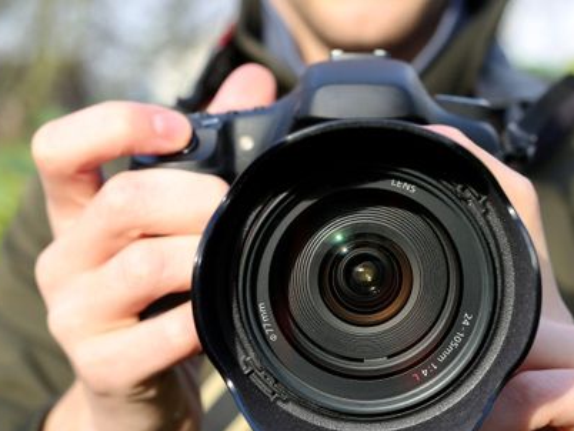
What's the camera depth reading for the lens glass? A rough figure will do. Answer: About 523 mm.
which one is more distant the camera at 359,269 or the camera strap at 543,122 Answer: The camera strap.
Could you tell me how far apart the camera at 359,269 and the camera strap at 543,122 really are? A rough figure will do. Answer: About 186 mm.
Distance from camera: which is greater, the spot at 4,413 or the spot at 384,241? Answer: The spot at 4,413.
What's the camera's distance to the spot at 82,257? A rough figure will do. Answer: About 552 mm.
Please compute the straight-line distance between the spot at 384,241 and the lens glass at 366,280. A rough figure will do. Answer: About 14 mm.
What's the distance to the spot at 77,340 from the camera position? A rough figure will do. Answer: About 554 mm.
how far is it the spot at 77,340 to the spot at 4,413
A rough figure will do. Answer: About 164 mm.
